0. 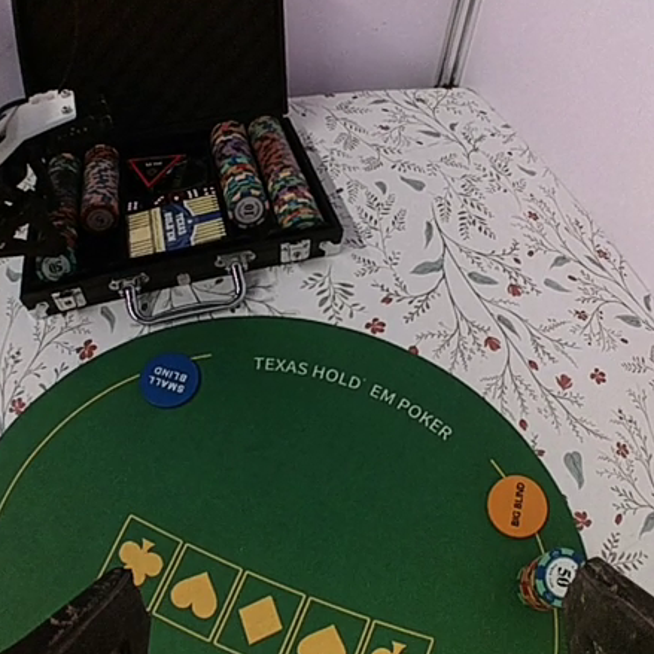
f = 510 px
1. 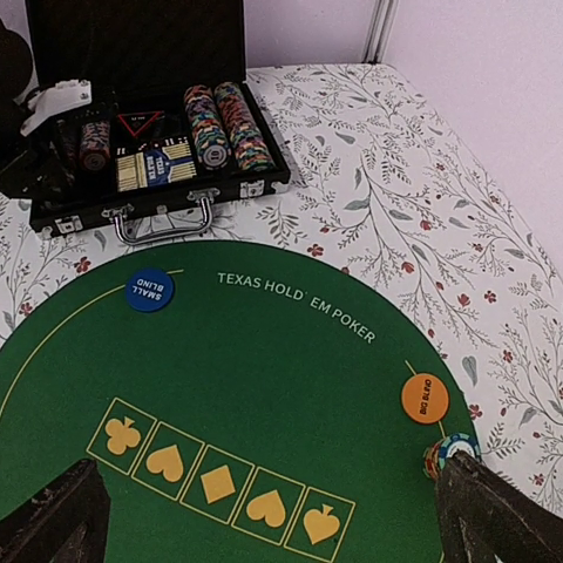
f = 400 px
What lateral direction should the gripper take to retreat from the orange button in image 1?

Left.

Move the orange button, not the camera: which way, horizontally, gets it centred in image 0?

Left.

